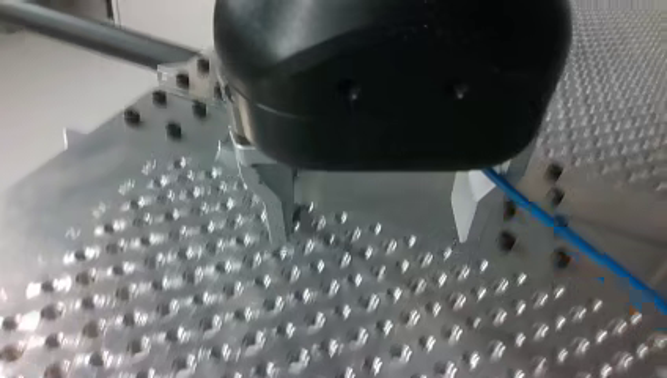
The camera's distance to pixel (431, 334) comes out to 220 millimetres.
The distance separating pixel (178, 246) and pixel (71, 106) is roughly 1548 millimetres.
Along the camera's viewing axis, pixel (606, 175) is 348 millimetres out.
Seen from the camera, pixel (71, 106) lies at a depth of 1537 millimetres.
Seen from the camera, pixel (455, 334) lies at a depth of 222 millimetres.
